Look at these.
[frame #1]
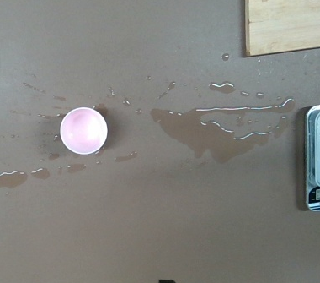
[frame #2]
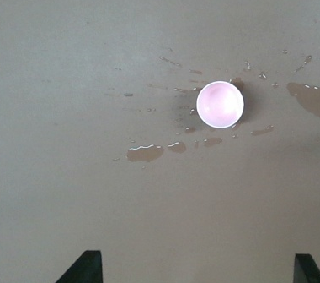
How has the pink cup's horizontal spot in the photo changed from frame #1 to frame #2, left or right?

right

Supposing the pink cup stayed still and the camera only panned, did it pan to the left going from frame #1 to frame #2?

yes

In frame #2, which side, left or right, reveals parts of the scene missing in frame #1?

left

